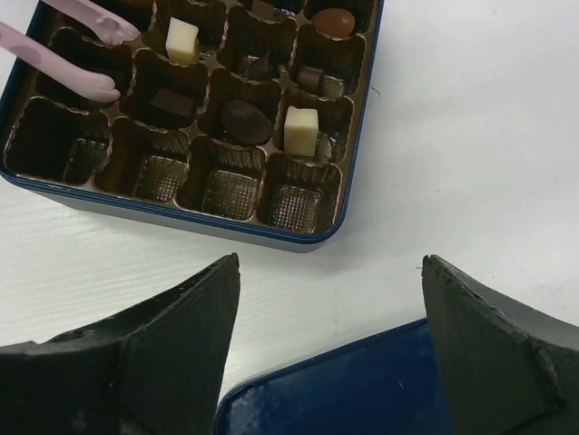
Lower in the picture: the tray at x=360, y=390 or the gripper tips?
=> The tray at x=360, y=390
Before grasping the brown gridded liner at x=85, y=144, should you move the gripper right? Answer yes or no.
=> No
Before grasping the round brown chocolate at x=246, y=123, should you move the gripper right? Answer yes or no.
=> No
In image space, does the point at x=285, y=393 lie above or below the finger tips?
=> Below
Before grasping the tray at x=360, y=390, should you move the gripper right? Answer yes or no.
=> Yes
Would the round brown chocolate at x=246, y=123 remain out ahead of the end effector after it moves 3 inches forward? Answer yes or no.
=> Yes
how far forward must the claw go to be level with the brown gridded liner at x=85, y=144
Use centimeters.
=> ~11.0 centimeters
